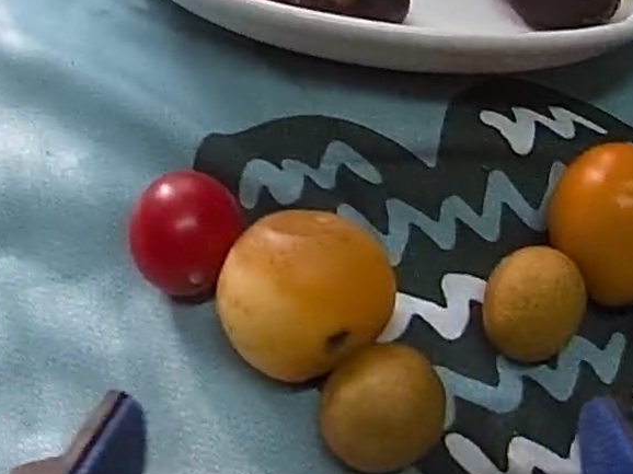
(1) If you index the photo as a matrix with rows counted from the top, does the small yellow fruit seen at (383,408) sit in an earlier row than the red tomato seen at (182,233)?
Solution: No
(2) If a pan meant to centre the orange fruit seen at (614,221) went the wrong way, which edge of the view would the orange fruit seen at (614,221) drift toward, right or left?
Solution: Right
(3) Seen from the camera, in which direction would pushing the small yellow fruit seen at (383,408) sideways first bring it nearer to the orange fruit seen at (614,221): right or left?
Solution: Right
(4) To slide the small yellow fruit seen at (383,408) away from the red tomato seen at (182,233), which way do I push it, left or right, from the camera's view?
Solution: Right
